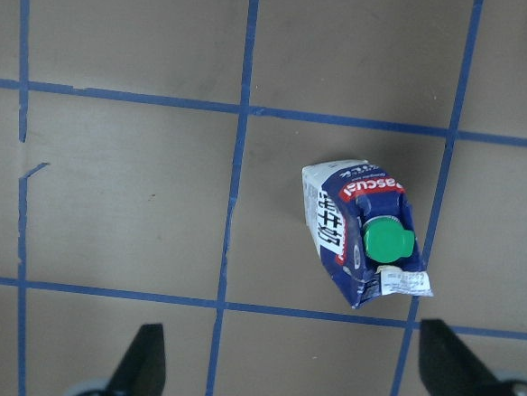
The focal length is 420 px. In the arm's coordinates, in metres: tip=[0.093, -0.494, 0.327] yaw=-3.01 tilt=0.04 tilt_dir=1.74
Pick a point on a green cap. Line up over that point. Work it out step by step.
Green cap: at (389, 242)
Where the gripper would land: (268, 187)
Error right in the image ~ 0.081 m
Error up in the image ~ -0.010 m
Image right, in the arm's axes = (cos(yaw), sin(yaw)) = (cos(-3.01), sin(-3.01)) = (-0.991, -0.131)
Image up, in the arm's axes = (-sin(yaw), cos(yaw)) = (0.131, -0.991)
Move = error right * image right + error up * image up = 0.081 * (-0.991, -0.131) + (-0.010) * (0.131, -0.991) = (-0.082, -0.001) m
Target = tip + move = (0.093, -0.494) + (-0.082, -0.001) = (0.011, -0.495) m
Distance to move = sqrt((-0.082)**2 + (-0.001)**2) = 0.082 m
Lined up before moving (within 0.02 m)? 0.082 >= 0.02, so no
